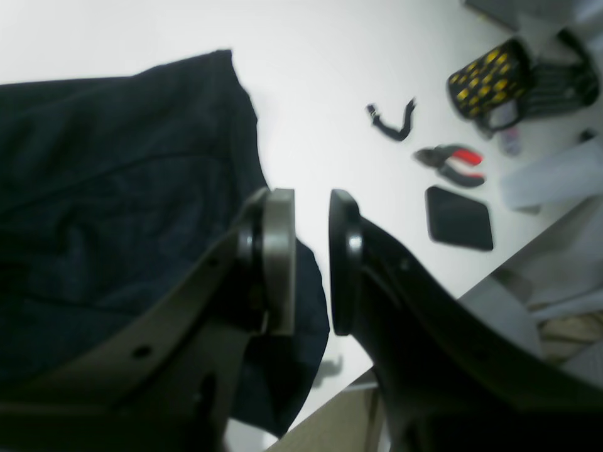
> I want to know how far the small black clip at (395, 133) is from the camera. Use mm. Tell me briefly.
Maybe 458 mm.
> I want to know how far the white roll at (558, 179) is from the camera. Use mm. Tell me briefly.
Maybe 545 mm.
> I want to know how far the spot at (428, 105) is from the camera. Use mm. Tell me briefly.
Maybe 532 mm.
